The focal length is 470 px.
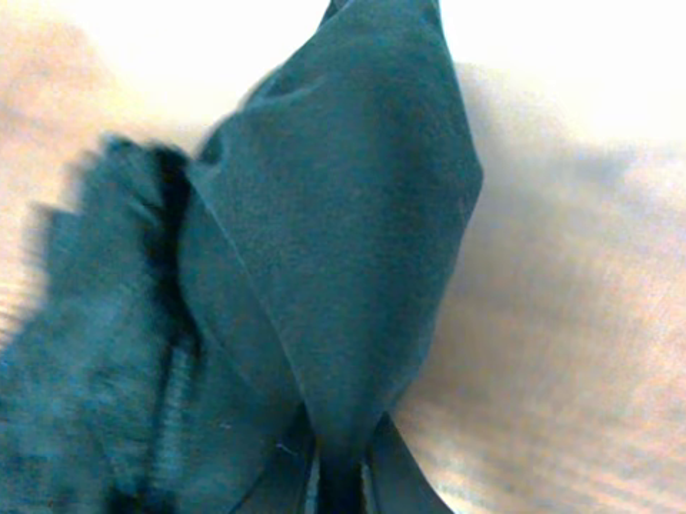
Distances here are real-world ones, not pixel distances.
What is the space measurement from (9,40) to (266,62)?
265 millimetres

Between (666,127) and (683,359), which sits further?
(666,127)

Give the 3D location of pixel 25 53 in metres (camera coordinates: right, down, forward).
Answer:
(-0.322, -0.206, 0.456)

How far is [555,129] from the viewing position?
327mm

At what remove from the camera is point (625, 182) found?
303 mm

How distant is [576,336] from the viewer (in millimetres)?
271

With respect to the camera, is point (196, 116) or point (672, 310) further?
point (196, 116)

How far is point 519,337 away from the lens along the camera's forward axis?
10.86 inches

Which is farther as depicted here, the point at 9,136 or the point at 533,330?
the point at 9,136

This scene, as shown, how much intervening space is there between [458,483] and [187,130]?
1.088ft

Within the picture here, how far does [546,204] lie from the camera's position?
0.306 meters

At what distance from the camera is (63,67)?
1.500ft

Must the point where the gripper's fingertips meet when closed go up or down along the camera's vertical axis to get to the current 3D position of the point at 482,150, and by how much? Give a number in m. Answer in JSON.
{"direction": "up", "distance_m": 0.109}

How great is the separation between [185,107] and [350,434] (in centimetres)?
38.9

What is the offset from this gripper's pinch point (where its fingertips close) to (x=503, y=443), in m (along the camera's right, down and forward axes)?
(0.091, 0.068, 0.160)

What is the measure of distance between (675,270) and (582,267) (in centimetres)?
5.0

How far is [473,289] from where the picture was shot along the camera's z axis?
293mm

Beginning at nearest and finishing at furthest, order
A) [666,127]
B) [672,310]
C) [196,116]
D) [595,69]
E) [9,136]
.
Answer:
1. [672,310]
2. [666,127]
3. [595,69]
4. [196,116]
5. [9,136]

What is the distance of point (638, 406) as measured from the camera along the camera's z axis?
0.823ft

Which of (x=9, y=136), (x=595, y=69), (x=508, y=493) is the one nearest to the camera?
(x=508, y=493)

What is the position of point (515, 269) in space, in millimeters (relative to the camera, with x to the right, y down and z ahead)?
(107, 8, 293)

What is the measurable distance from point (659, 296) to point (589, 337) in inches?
1.88

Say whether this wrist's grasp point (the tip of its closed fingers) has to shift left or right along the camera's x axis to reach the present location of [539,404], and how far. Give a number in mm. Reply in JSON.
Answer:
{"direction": "right", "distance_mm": 113}

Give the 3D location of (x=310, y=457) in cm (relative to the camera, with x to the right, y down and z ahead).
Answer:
(-0.5, 3.0, 6.9)

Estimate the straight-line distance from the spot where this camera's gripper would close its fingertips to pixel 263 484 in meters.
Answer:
0.035

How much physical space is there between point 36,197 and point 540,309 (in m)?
0.409

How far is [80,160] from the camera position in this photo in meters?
0.401
